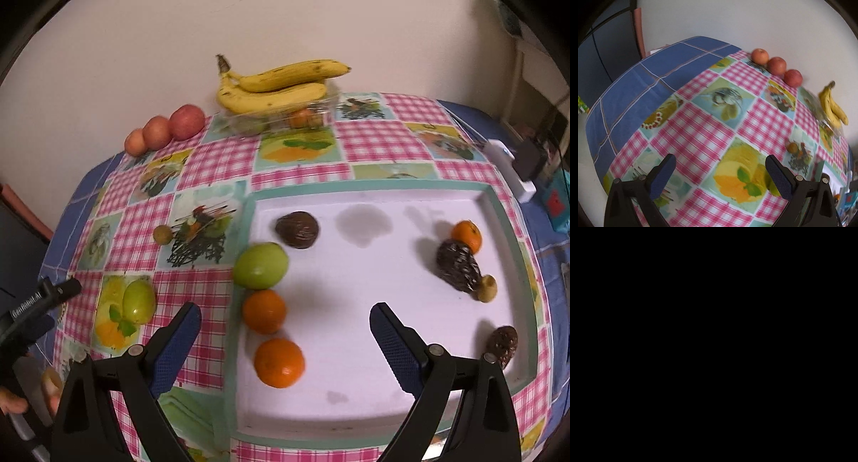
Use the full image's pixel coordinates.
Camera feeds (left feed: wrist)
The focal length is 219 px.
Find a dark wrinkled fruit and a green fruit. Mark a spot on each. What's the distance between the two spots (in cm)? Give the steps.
Dark wrinkled fruit: at (297, 229), depth: about 17.9 cm
Green fruit: at (261, 265), depth: about 16.0 cm
Offset across the image: about 4.0 cm
Depth offset = 17.9 - 16.0 = 1.9 cm
Distance = sqrt(offset across the image^2 + depth offset^2) = sqrt(4.0^2 + 1.9^2) = 4.4 cm
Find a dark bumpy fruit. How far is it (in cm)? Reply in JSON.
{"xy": [458, 265], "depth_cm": 13.2}
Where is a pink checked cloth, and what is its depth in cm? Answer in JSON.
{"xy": [210, 284], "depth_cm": 20.4}
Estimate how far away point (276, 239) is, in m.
0.209
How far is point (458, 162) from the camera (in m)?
0.206
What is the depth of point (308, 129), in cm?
29.1
